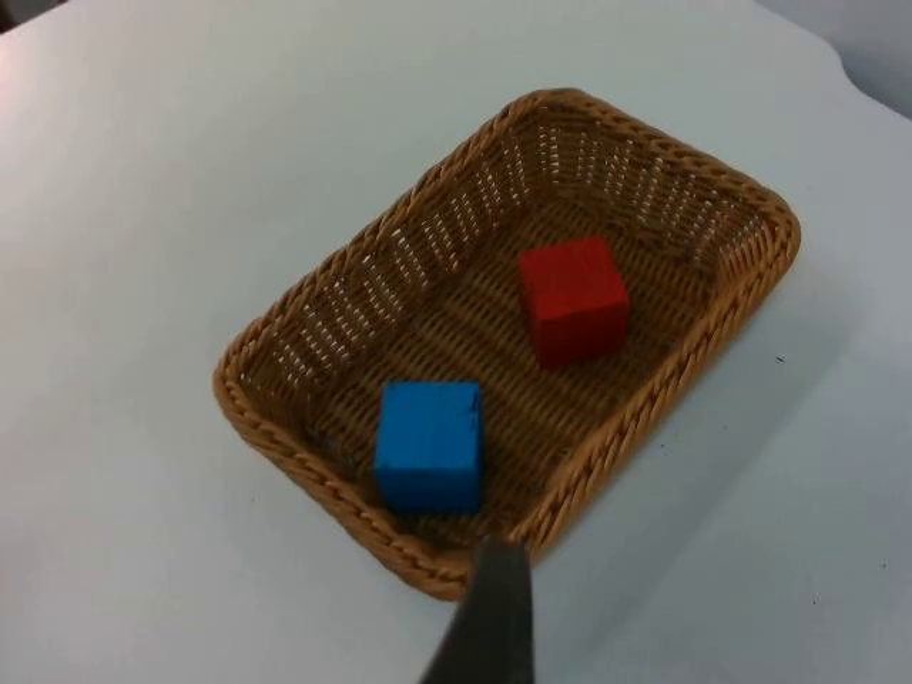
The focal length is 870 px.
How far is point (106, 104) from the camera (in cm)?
65.9
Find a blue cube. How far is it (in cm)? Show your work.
Position in the image: (429, 438)
Edge pixels: (428, 382), (428, 512)
Apparent size = 512 - 382 = 130 px
Physical size: about 6.7 cm
Distance = focal length * physical size / apparent size = 870 * 6.7 / 130 = 44.8 cm
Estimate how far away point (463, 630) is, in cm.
9.2
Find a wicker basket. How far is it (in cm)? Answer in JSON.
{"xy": [413, 302], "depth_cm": 52.1}
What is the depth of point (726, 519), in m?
0.450
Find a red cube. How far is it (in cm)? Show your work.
Position in the image: (574, 292)
Edge pixels: (560, 244), (590, 356)
Apparent size = sqrt((590 - 560)^2 + (356 - 244)^2) = 116 px
Physical size: about 6.6 cm
Distance = focal length * physical size / apparent size = 870 * 6.6 / 116 = 49.5 cm
